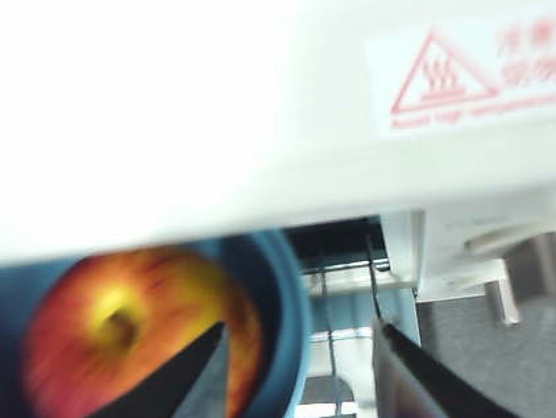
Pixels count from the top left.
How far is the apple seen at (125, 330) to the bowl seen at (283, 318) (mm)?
53 mm
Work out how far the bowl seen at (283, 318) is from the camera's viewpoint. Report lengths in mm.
205 mm
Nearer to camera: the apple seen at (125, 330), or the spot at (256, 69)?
The spot at (256, 69)
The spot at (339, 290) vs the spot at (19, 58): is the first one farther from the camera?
Yes
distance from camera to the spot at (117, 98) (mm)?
135 mm
